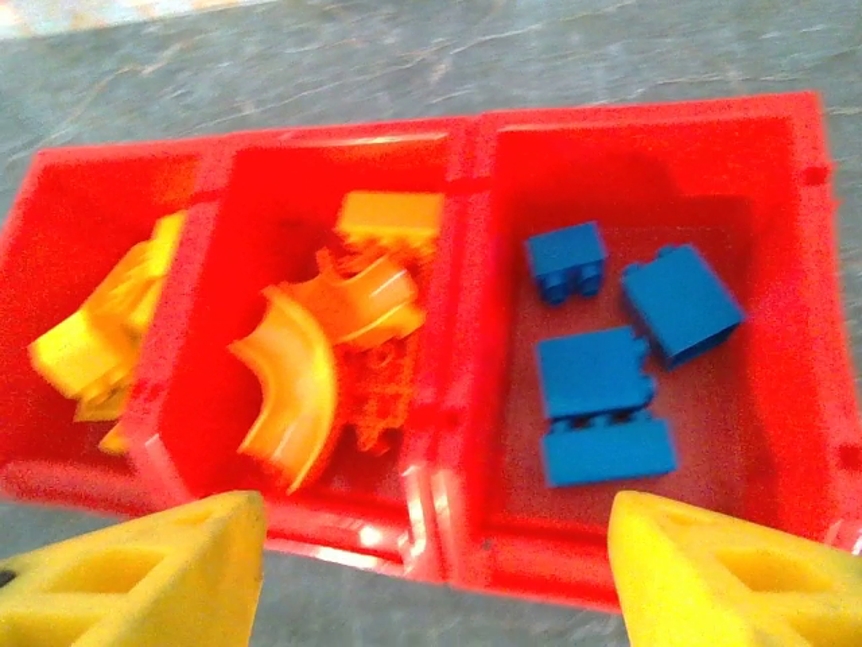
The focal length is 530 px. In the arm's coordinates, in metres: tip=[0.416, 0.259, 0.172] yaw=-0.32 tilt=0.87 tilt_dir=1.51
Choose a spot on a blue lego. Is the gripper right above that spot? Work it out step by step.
Blue lego: pixel (633, 448)
Spot straight below the gripper: (528, 523)
Offset right in the picture ~ 0.041 m
Offset up in the picture ~ 0.026 m
Picture right, in the arm's axes = (cos(yaw), sin(yaw)) = (cos(-0.32), sin(-0.32)) = (0.949, -0.315)
Picture up, in the arm's axes = (-sin(yaw), cos(yaw)) = (0.315, 0.949)
Move = offset right * picture right + offset up * picture up = 0.041 * (0.949, -0.315) + 0.026 * (0.315, 0.949) = (0.047, 0.012) m
Target = tip + move = (0.416, 0.259) + (0.047, 0.012) = (0.463, 0.271) m
Length of the move = sqrt(0.047**2 + 0.012**2) = 0.049 m
Lined up (within 0.02 m)? 0.049 >= 0.02, so no
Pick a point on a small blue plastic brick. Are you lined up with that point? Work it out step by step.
Small blue plastic brick: pixel (567, 256)
Spot straight below the gripper: (528, 523)
Offset right in the picture ~ 0.024 m
Offset up in the picture ~ 0.109 m
Picture right, in the arm's axes = (cos(yaw), sin(yaw)) = (cos(-0.32), sin(-0.32)) = (0.949, -0.315)
Picture up, in the arm's axes = (-sin(yaw), cos(yaw)) = (0.315, 0.949)
Move = offset right * picture right + offset up * picture up = 0.024 * (0.949, -0.315) + 0.109 * (0.315, 0.949) = (0.057, 0.096) m
Target = tip + move = (0.416, 0.259) + (0.057, 0.096) = (0.473, 0.355) m
Length of the move = sqrt(0.057**2 + 0.096**2) = 0.112 m
Lined up (within 0.02 m)? 0.112 >= 0.02, so no
